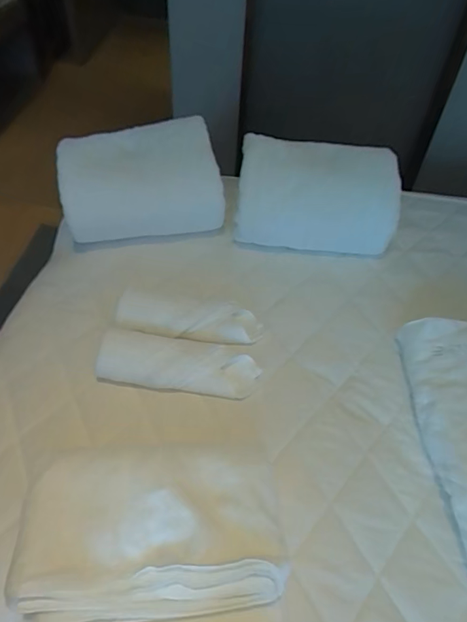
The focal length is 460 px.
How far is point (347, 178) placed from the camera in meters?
0.779

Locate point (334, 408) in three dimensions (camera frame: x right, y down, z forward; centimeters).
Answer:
(14.4, 13.8, 64.7)

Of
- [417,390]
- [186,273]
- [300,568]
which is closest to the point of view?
[300,568]

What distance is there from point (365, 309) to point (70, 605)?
584 millimetres

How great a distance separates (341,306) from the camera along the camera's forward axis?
0.775 metres

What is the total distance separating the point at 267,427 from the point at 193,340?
0.173m

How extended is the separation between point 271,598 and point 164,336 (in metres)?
0.364

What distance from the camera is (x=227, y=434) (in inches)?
23.51

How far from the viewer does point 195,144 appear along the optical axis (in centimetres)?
79.8

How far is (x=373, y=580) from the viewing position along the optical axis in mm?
505

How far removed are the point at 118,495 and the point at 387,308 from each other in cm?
52.3

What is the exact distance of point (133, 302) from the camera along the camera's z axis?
0.726 metres

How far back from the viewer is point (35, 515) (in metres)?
0.437

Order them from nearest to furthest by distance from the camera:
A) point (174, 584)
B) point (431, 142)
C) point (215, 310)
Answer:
1. point (174, 584)
2. point (215, 310)
3. point (431, 142)

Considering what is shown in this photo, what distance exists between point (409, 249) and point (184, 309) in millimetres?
473

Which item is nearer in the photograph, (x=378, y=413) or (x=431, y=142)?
(x=378, y=413)

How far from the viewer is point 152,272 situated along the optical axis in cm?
80.5

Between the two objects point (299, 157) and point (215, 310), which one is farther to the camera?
point (299, 157)

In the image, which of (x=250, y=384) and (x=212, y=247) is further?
(x=212, y=247)

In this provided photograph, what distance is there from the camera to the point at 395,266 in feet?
2.776

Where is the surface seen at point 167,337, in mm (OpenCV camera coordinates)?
(-98, 39, 677)

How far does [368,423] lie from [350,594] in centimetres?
21.6

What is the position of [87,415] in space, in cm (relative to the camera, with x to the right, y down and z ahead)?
(-19.8, 14.1, 61.6)
